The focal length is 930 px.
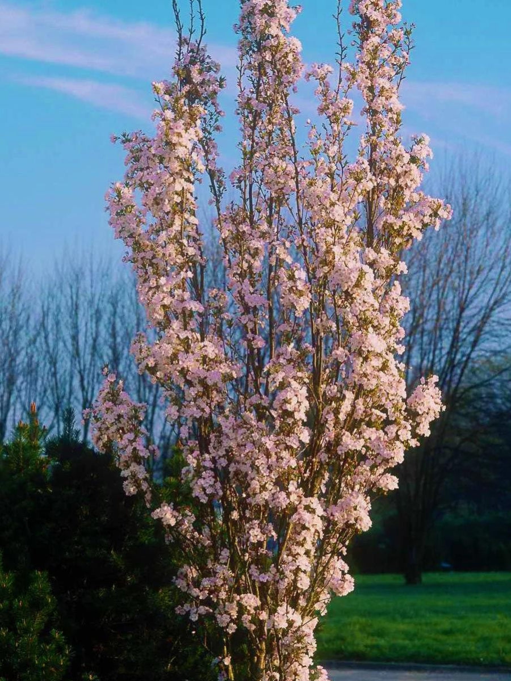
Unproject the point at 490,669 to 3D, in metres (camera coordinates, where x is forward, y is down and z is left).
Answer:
(11.05, 3.91, -2.78)

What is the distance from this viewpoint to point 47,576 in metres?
6.47

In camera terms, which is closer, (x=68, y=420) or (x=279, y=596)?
(x=279, y=596)

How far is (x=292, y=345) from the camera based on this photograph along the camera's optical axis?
602cm

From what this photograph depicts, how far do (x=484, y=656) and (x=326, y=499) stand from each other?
6.57m

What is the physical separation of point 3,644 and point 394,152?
4.20 meters

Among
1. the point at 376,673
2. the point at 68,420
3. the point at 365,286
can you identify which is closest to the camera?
the point at 365,286

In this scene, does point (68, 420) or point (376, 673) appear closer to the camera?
point (68, 420)

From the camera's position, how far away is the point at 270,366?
582 centimetres

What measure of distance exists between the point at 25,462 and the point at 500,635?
857 centimetres

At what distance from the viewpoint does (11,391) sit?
29.6 m

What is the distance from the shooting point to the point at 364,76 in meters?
6.80

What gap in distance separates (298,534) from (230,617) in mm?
702

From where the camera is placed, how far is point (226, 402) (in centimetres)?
598

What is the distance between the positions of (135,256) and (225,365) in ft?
3.20

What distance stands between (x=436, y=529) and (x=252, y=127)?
2696 centimetres

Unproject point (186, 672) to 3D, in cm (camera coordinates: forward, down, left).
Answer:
(655, 234, 48)

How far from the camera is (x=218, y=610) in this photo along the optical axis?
601cm

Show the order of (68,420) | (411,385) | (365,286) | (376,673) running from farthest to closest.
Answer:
(411,385)
(376,673)
(68,420)
(365,286)

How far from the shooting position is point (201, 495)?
591 centimetres

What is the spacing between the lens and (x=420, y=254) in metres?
25.3

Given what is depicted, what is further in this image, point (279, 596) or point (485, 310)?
point (485, 310)

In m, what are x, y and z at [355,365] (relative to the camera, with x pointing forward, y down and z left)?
(5.89, 0.16, -0.63)
